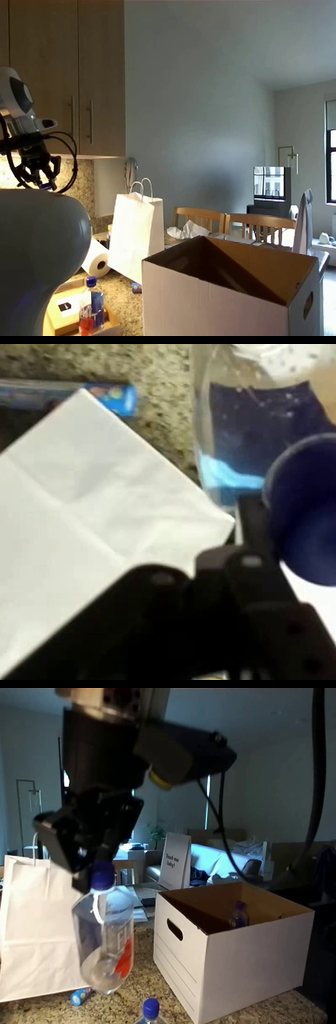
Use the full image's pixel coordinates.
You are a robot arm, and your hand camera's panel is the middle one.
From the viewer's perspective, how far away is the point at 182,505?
66.9cm

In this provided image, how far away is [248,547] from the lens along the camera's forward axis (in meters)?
0.135

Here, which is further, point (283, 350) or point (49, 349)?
point (49, 349)

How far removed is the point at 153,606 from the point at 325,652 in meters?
0.034

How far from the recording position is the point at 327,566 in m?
0.147

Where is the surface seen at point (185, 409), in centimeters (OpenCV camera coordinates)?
(2.1, -11.8, 70.5)

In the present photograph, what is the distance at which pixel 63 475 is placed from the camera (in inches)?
23.73

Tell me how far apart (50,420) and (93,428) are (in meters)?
0.051

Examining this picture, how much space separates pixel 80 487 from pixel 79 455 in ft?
0.128

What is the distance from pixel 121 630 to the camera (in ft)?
0.348

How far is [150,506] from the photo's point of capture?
64.4cm

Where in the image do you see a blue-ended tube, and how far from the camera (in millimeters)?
[31,395], 709 millimeters

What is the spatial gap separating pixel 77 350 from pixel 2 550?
271 mm

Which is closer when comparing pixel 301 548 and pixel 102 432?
pixel 301 548

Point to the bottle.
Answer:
[302,359]

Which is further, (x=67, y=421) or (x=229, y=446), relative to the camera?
(x=67, y=421)

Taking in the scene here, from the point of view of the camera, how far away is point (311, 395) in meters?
0.179

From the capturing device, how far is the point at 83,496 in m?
0.603

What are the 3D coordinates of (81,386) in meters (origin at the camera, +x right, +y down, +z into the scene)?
(-0.097, -0.142, 0.700)
